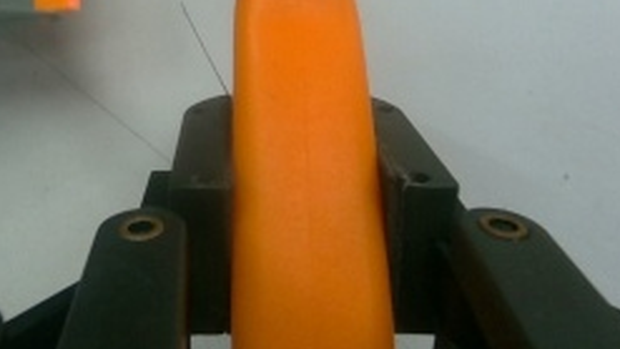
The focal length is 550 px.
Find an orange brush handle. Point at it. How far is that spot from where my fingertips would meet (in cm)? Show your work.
Where the fingertips would meet: pixel (283, 141), depth ≈ 11.2 cm
Orange brush handle: pixel (312, 305), depth ≈ 7.3 cm
Forward = object depth - fingertip depth = 7.3 - 11.2 = -3.9 cm
Right of the fingertips ≈ 0.1 cm
Down from the fingertips ≈ 2.0 cm
Straight-line distance = √(forward² + right² + down²) = √((-3.9)² + 0.1² + 2.0²) = 4.4 cm
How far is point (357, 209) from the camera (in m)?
0.080
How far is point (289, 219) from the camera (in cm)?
7.9
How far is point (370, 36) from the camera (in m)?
0.246
